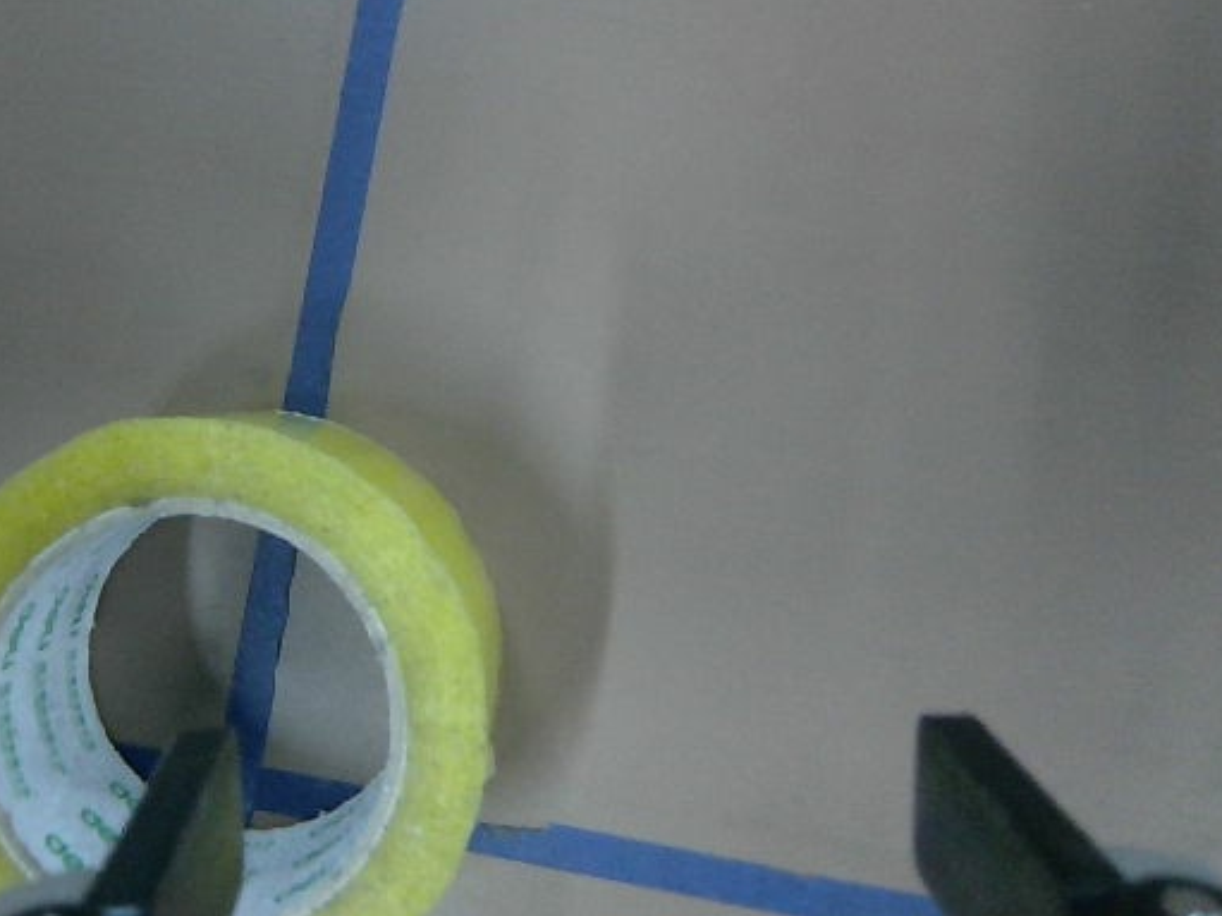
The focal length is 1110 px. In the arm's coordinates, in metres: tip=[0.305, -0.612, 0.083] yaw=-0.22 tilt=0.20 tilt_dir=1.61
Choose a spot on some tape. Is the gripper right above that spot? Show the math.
Tape: pixel (17, 785)
Going straight down, the gripper lands at: (567, 645)
Gap right in the image ≈ -0.106 m
Gap up in the image ≈ -0.018 m
Image right, in the arm's axes = (cos(yaw), sin(yaw)) = (cos(-0.22), sin(-0.22)) = (0.976, -0.218)
Image up, in the arm's axes = (-sin(yaw), cos(yaw)) = (0.218, 0.976)
Move = gap right · image right + gap up · image up = -0.106 · (0.976, -0.218) + (-0.018) · (0.218, 0.976) = (-0.107, 0.006) m
New position = tip + move = (0.305, -0.612) + (-0.107, 0.006) = (0.198, -0.606) m
Length of the move = √((-0.107)² + 0.006²) = 0.107 m
Lined up (within 0.02 m)? 0.107 ≥ 0.02, so no
